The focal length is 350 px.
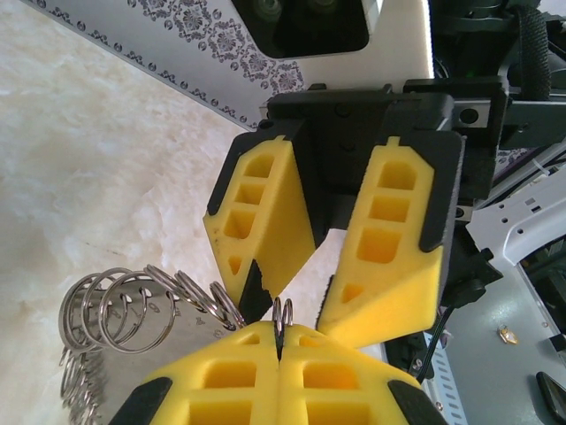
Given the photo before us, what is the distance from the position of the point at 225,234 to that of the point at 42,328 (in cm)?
20.8

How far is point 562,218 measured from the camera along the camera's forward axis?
347 mm

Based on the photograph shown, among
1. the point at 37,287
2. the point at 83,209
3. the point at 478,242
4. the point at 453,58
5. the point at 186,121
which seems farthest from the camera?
the point at 186,121

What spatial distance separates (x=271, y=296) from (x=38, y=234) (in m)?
0.252

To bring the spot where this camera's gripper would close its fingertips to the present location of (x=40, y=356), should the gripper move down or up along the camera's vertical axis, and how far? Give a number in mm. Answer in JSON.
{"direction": "down", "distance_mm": 61}

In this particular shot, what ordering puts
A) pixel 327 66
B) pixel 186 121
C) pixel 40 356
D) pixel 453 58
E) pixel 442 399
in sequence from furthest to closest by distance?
pixel 186 121
pixel 442 399
pixel 40 356
pixel 453 58
pixel 327 66

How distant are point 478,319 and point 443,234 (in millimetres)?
620

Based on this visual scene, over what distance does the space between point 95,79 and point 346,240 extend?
1.514 ft

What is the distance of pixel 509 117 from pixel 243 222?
16.5 cm

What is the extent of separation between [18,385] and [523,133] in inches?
13.45

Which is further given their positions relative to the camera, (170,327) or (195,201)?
(195,201)

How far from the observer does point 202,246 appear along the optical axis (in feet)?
1.212

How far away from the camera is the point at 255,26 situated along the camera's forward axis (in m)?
0.118

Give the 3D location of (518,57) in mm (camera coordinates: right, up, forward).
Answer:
(128, 84, 183)

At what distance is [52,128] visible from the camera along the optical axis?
35.6 cm

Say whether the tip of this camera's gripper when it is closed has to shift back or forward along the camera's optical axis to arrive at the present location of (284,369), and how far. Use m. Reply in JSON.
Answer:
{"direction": "back", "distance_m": 0.026}

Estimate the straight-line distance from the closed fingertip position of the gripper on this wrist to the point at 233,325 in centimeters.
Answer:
1.6

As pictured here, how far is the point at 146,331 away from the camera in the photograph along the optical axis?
114 mm

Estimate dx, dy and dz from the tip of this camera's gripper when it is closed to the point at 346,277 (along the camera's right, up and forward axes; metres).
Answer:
(0.018, 0.017, 0.001)

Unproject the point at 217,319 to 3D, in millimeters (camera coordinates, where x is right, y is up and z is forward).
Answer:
(-17, -30, 100)

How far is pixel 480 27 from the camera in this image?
0.534 feet

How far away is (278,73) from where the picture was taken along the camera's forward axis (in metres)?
0.594

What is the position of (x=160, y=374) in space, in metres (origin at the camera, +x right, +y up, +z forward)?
(-0.022, -0.030, 0.066)

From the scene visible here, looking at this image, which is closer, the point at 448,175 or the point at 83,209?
the point at 448,175

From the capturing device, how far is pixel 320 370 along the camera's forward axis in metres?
0.073

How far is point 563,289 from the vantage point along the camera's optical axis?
3047mm

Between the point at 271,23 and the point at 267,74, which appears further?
the point at 267,74
